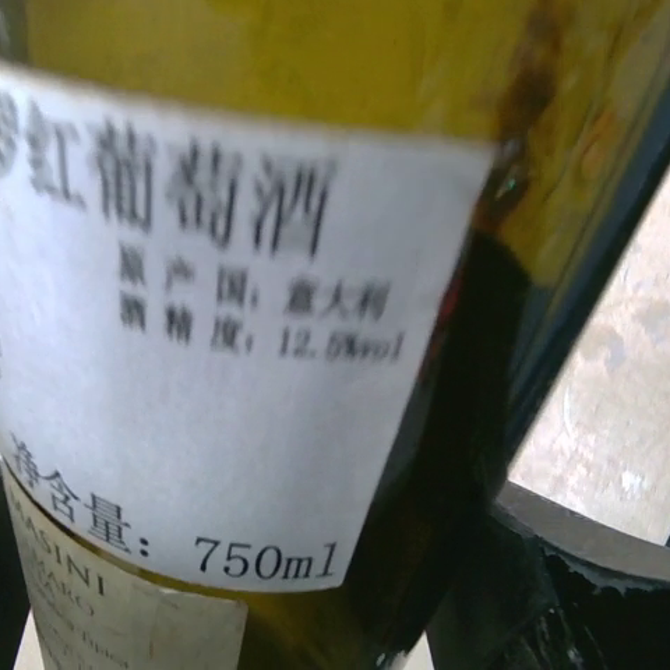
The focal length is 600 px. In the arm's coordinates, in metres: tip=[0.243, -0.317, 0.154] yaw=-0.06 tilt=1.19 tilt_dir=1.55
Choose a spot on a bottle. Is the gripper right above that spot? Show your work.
Bottle: pixel (299, 198)
Going straight down, the gripper lands at: (225, 442)
Offset right in the picture: about 0.019 m
Offset up in the picture: about -0.005 m (as if seen from straight overhead; perspective puts the point's pixel above the landing spot)
Picture right, in the arm's axes = (cos(yaw), sin(yaw)) = (cos(-0.06), sin(-0.06)) = (0.998, -0.060)
Picture up, in the arm's axes = (-sin(yaw), cos(yaw)) = (0.060, 0.998)
Move = offset right * picture right + offset up * picture up = 0.019 * (0.998, -0.060) + (-0.005) * (0.060, 0.998) = (0.019, -0.006) m
New position = tip + move = (0.243, -0.317) + (0.019, -0.006) = (0.262, -0.323) m
Distance to move = sqrt(0.019^2 + (-0.006)^2) = 0.01992 m
Lined up (within 0.02 m)? 0.01992 < 0.02, so yes
